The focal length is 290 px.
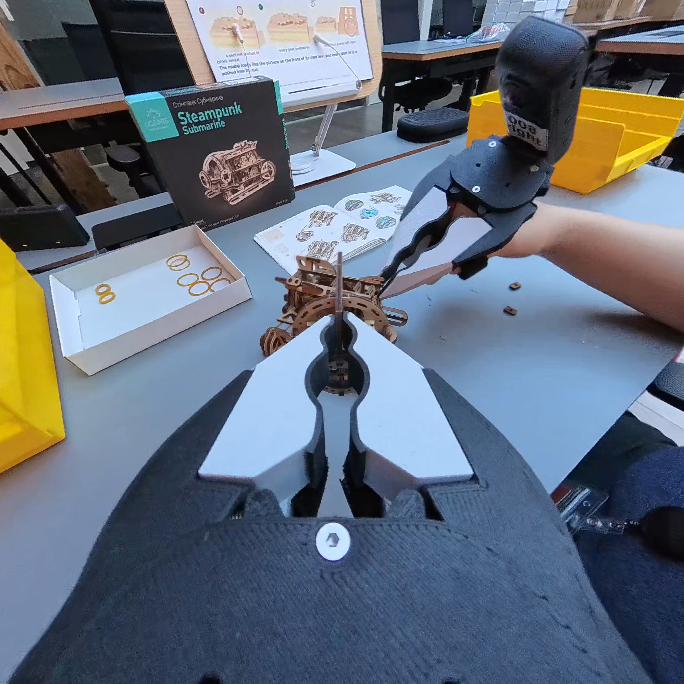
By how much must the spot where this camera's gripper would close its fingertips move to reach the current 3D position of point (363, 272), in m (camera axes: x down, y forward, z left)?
(-0.078, 0.231, -0.030)

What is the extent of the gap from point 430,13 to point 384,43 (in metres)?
2.924

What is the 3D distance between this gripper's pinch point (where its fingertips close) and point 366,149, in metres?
0.719

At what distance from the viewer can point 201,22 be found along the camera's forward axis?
39.5cm

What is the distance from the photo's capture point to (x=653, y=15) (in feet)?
11.567

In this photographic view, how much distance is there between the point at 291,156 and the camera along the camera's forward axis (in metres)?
0.675

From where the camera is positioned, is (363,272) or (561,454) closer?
(561,454)

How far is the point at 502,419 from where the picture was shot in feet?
0.800

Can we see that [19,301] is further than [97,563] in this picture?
Yes

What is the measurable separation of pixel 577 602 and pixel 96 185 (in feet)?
9.940

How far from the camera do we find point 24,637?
0.169 metres

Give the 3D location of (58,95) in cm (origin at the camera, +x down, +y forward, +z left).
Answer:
(-113.6, 132.1, 130.3)

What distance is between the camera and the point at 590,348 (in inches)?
11.31

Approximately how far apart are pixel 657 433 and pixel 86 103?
197.5 centimetres

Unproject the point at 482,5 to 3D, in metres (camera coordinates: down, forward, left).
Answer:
(-5.249, 4.481, -2.195)

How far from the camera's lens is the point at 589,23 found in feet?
9.595

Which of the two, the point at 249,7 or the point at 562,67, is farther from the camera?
the point at 249,7

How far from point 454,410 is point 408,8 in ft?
11.975

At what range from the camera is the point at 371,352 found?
0.104 meters

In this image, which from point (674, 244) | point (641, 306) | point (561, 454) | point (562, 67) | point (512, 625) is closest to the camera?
point (512, 625)

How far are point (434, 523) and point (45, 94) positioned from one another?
2.271 meters

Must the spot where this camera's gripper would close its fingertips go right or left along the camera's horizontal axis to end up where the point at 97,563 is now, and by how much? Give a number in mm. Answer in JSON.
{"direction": "left", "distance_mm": 43}

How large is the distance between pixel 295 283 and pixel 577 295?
329 millimetres

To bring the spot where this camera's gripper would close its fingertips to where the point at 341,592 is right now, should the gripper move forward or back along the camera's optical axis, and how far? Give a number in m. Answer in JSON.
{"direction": "back", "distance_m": 0.108}

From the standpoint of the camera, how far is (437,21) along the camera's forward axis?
426.6cm

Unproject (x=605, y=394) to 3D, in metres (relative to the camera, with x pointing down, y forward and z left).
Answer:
(0.047, 0.254, -0.233)

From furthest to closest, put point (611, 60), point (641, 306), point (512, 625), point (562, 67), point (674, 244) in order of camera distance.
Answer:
point (611, 60) > point (641, 306) > point (674, 244) > point (562, 67) > point (512, 625)
